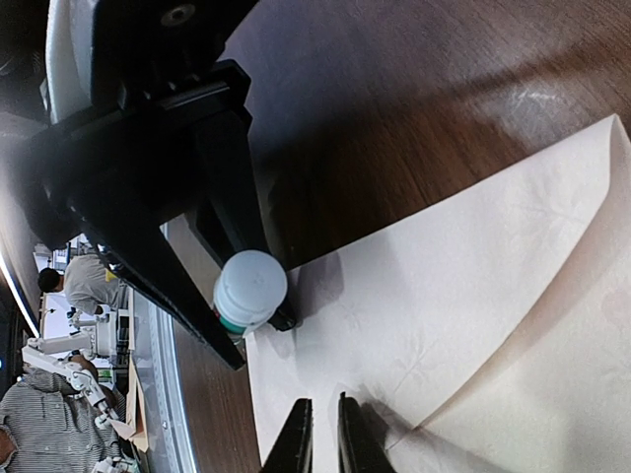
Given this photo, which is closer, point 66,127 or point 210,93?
point 66,127

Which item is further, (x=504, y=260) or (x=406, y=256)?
(x=406, y=256)

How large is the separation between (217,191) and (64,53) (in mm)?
65

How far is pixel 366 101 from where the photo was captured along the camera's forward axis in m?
0.103

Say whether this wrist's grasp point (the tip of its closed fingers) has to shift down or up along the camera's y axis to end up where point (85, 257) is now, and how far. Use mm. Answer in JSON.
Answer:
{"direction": "down", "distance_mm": 150}

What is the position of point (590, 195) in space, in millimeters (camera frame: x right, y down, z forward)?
(51, -7, 48)

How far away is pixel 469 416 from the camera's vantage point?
0.063 meters

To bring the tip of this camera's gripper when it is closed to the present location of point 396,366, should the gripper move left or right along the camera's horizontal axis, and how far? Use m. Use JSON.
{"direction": "right", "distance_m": 0.019}

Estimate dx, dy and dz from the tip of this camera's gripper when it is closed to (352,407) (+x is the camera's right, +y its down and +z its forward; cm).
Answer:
(0.7, -0.7, -0.9)

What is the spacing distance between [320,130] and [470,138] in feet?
0.210

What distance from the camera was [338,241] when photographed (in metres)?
0.108

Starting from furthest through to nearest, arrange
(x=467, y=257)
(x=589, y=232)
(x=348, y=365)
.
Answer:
(x=348, y=365), (x=467, y=257), (x=589, y=232)

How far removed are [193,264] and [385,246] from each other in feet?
0.638

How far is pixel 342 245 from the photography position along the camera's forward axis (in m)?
0.106

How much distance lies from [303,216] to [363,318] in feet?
0.159

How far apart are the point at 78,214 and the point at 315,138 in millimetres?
88

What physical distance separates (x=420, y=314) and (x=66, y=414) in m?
1.111

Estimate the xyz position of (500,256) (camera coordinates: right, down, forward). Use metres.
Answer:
(0.038, 0.005, 0.063)

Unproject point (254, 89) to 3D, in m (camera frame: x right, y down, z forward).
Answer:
(-0.039, -0.086, 0.183)

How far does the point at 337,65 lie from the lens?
0.118 m

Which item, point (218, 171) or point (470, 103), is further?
point (218, 171)

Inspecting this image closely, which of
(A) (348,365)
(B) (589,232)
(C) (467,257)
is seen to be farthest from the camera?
(A) (348,365)

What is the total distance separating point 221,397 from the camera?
0.603 feet

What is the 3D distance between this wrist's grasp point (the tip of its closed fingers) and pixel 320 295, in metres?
0.039

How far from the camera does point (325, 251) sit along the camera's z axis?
0.371 ft

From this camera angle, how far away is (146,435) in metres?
0.481

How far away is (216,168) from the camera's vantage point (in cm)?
10.6
